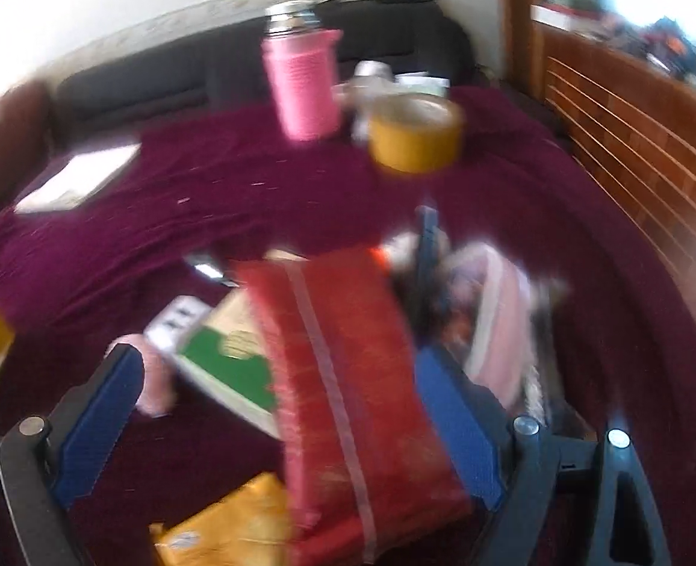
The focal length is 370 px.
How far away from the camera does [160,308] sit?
27.1 centimetres

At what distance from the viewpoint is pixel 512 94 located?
1094 mm

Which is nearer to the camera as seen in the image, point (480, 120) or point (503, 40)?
point (480, 120)

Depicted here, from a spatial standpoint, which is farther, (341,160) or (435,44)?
(435,44)

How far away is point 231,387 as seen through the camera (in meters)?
0.178

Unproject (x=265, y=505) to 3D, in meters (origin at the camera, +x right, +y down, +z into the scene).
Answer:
(-0.034, 0.107, 0.151)

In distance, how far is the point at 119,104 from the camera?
3.851ft

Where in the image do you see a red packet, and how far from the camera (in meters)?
(344,384), 0.157 meters

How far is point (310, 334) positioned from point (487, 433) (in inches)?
4.31

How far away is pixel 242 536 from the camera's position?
135mm

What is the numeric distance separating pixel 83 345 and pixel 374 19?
1.414 meters

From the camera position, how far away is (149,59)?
44.54 inches

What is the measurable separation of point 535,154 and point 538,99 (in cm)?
100.0

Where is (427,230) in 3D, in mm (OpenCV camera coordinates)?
(57, -36, 257)

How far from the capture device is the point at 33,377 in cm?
21.8

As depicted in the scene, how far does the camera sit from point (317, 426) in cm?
14.3

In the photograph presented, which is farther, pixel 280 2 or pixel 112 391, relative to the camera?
pixel 280 2

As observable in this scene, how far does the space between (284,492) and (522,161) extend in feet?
1.286
